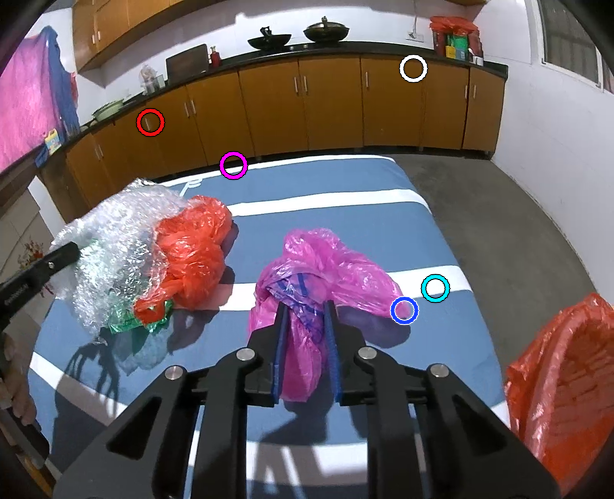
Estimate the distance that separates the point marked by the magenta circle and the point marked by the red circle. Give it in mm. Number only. 761
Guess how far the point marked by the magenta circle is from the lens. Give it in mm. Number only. 1599
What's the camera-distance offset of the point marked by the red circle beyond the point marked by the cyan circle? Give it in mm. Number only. 1082
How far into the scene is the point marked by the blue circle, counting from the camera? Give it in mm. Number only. 141
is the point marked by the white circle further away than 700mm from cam Yes.
